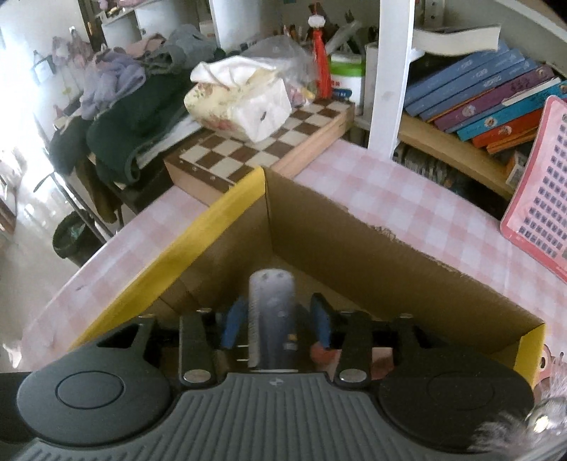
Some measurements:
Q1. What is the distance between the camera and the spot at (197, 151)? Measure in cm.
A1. 33 cm

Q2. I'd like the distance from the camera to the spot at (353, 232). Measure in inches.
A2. 7 in

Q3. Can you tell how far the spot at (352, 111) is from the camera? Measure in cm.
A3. 40 cm

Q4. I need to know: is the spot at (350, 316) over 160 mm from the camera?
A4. no

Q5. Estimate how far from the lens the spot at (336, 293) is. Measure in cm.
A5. 25 cm

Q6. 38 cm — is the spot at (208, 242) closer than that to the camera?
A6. yes

